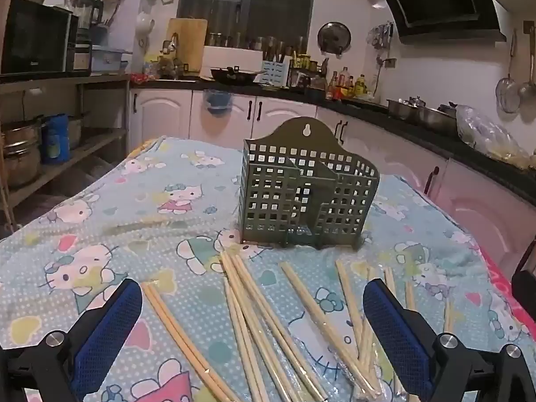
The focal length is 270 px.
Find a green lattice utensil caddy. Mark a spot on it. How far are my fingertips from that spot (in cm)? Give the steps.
Where the fingertips would meet: pixel (250, 280), depth ≈ 13.1 cm
Green lattice utensil caddy: pixel (306, 191), depth ≈ 34.0 cm
Ahead = object depth − fingertip depth = 34.0 − 13.1 = 20.9 cm
Right of the fingertips ≈ 7.1 cm
Down from the fingertips ≈ -5.7 cm
Straight-line distance = √(ahead² + right² + down²) = √(20.9² + 7.1² + (-5.7)²) = 22.8 cm
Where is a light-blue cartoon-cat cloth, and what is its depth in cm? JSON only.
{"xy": [158, 217], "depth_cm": 37.4}
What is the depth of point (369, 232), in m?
0.411
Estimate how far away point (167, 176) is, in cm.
52.5
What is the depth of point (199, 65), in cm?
196.6
